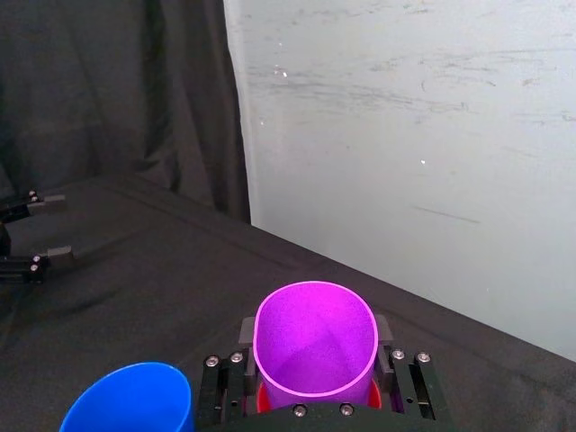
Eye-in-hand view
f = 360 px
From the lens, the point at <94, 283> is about 17 in away.
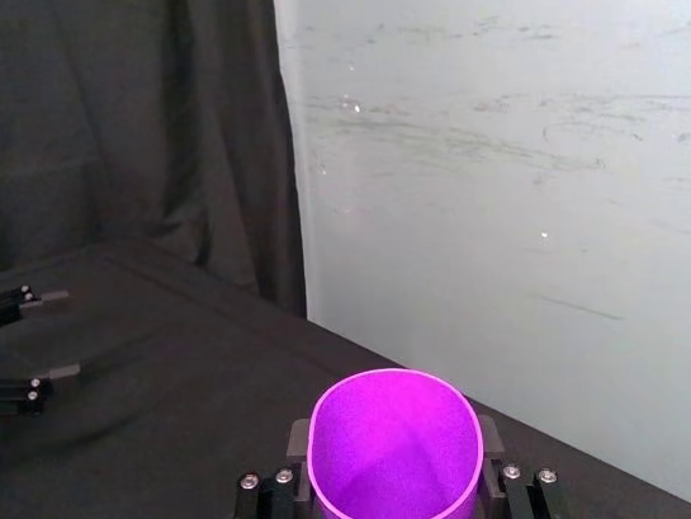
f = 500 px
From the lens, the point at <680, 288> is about 21 in away.
